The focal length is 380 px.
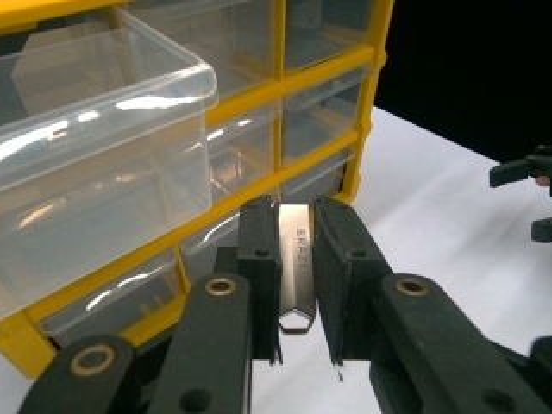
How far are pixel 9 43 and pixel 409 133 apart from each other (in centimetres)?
60.0

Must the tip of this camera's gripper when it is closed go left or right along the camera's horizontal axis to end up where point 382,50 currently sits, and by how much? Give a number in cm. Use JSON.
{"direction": "right", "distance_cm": 10.0}

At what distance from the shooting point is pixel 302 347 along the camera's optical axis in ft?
1.200

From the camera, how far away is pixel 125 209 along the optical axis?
162 mm

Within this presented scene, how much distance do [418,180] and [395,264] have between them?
0.559 ft

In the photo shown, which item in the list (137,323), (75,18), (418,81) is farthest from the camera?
(418,81)

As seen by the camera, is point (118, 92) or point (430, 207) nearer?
point (118, 92)

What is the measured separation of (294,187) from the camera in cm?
39.2

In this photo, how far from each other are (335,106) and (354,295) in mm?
327

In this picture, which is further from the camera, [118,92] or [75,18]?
[75,18]

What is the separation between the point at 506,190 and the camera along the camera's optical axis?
54.4 centimetres

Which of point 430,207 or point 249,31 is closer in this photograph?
point 249,31

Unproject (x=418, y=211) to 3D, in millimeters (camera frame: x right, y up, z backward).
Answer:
(189, -6, -510)

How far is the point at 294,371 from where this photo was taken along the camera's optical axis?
34.9 centimetres

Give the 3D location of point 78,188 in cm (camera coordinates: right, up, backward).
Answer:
(-7.8, 0.7, -14.3)

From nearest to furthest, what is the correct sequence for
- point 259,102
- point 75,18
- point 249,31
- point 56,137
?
point 56,137 → point 75,18 → point 249,31 → point 259,102

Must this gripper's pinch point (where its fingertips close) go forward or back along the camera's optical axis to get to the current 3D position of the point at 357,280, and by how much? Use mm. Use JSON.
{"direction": "back", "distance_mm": 38}

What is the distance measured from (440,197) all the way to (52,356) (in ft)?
1.612

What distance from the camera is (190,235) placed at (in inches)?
12.76

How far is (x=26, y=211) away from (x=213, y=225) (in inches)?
8.15

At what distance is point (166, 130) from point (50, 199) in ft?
0.170

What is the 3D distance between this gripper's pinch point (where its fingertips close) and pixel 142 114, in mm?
64

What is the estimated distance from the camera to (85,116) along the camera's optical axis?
115mm

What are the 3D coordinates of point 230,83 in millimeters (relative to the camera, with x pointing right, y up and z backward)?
(-34, 92, -276)

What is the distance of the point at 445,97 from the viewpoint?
1.121 m

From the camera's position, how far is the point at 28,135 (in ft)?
0.350

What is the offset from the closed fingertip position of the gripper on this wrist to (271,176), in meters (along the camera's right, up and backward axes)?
(-0.008, 0.037, -0.253)
